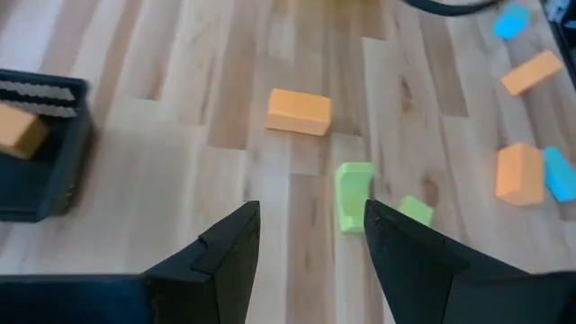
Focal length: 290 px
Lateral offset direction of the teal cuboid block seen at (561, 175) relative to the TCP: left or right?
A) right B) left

A

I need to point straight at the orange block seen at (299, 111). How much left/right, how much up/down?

left by 2 millimeters and up by 8 millimeters

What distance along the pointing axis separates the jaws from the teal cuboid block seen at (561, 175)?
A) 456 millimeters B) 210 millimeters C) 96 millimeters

B

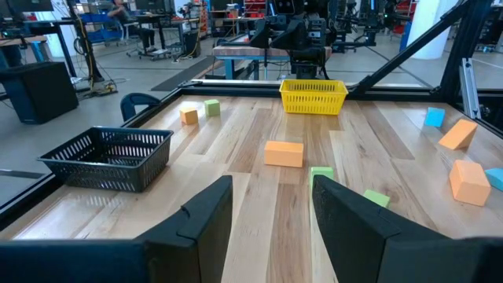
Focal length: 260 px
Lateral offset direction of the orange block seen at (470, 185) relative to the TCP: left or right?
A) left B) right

B

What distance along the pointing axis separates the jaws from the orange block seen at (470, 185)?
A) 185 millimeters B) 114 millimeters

A

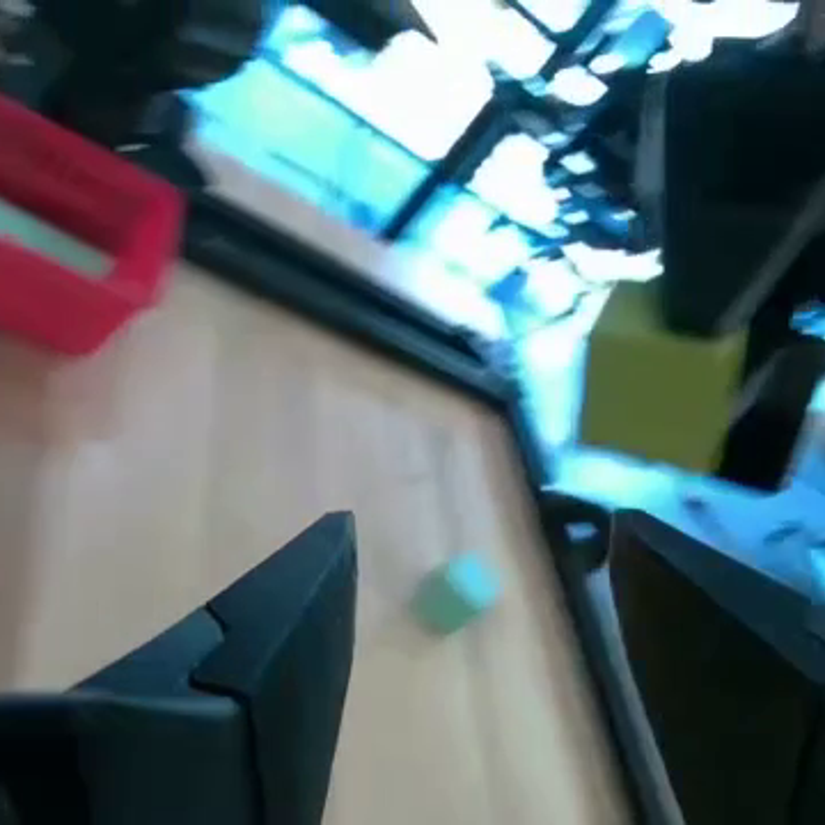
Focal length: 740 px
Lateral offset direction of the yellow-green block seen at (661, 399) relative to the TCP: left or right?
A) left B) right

B

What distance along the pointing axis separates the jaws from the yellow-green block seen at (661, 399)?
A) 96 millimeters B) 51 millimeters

B

